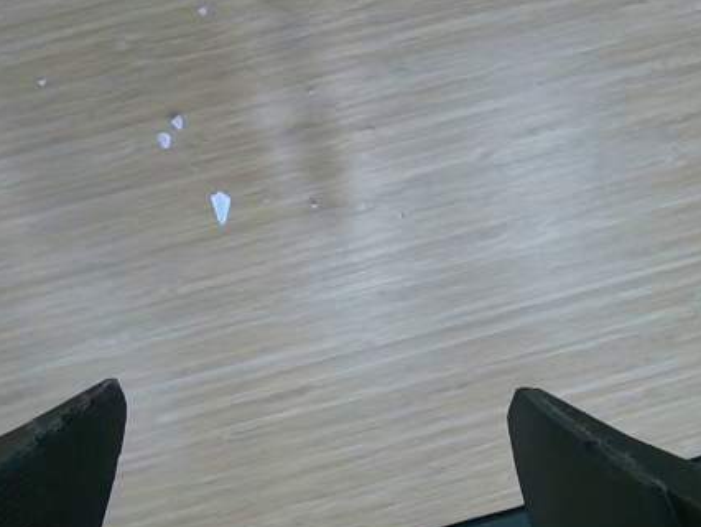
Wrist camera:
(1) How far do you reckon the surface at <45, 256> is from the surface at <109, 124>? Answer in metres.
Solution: 0.073m.
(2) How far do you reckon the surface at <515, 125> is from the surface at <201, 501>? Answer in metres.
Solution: 0.269m.
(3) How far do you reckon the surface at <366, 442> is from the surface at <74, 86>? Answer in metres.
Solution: 0.239m.
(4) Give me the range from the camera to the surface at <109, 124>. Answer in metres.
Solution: 0.310m.
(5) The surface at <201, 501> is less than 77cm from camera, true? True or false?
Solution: True.
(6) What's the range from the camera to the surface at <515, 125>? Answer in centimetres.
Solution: 33.6cm.
